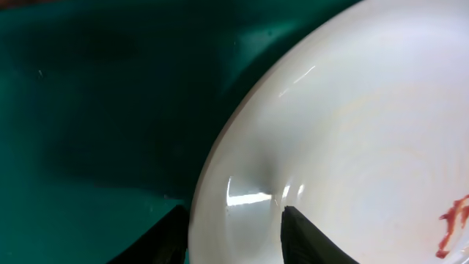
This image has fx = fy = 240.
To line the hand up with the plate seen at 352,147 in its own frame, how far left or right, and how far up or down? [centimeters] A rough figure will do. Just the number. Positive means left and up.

(-5, 2)

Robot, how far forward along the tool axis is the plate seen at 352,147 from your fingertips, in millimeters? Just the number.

16

